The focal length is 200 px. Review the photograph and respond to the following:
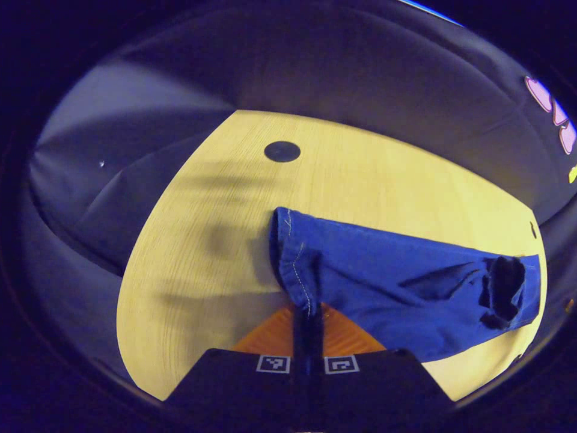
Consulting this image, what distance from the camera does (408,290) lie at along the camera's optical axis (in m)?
0.148

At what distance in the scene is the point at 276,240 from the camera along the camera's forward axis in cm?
17.8

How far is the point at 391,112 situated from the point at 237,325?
387 millimetres

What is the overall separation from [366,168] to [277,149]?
131 millimetres

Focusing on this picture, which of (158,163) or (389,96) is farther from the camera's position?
(158,163)

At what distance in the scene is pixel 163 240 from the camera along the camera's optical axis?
18.4 centimetres

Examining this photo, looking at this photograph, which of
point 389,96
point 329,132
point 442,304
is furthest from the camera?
point 329,132

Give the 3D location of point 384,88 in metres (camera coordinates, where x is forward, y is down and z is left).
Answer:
(0.198, -0.221, -0.136)

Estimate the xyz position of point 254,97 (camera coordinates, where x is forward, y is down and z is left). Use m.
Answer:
(0.284, -0.243, 0.068)

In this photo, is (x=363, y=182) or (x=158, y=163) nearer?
(x=363, y=182)

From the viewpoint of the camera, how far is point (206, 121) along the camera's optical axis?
307 millimetres

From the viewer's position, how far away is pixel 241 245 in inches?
7.31

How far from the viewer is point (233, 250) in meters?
0.182

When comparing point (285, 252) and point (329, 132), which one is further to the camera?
point (329, 132)

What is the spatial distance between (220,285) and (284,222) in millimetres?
92

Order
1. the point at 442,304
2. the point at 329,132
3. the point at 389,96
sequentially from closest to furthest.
the point at 442,304, the point at 389,96, the point at 329,132

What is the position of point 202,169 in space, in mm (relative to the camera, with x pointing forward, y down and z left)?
(238, -72, 119)

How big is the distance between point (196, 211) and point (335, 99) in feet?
0.912

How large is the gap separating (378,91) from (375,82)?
0.063ft

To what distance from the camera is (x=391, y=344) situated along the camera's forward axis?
0.368ft

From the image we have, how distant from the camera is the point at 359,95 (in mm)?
230

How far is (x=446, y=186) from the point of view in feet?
0.812

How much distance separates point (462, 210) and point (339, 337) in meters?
0.309
